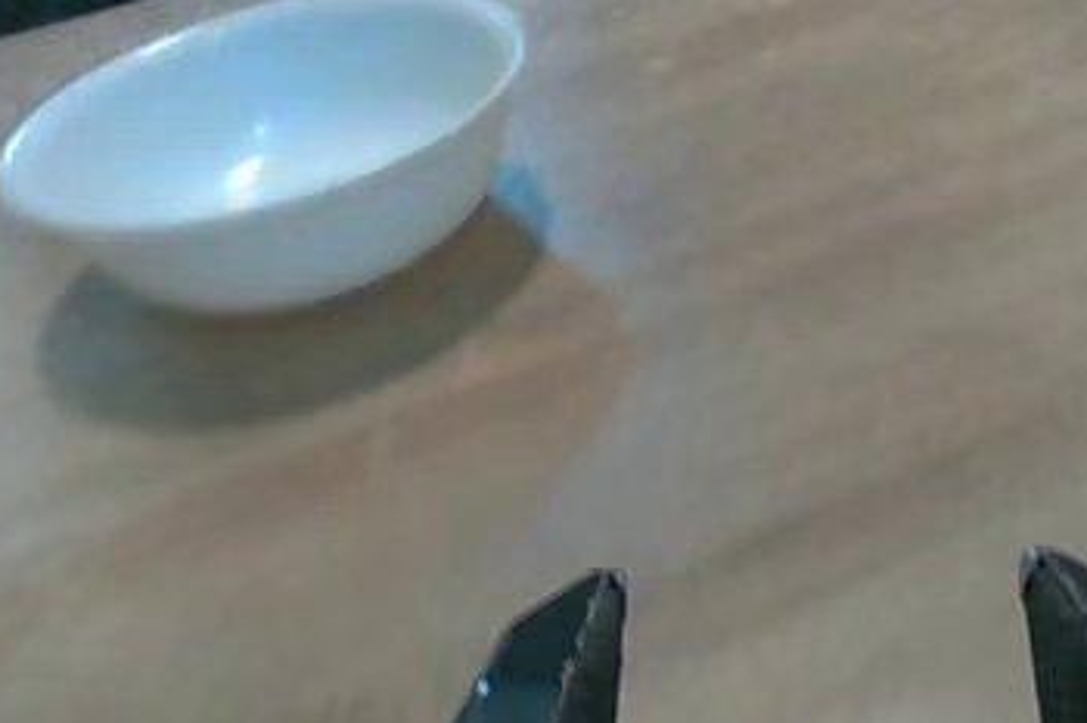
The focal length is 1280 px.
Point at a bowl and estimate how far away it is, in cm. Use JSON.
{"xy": [268, 138], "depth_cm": 42.1}
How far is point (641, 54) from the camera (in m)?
0.472
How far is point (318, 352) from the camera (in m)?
0.344
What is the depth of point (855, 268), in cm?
33.7
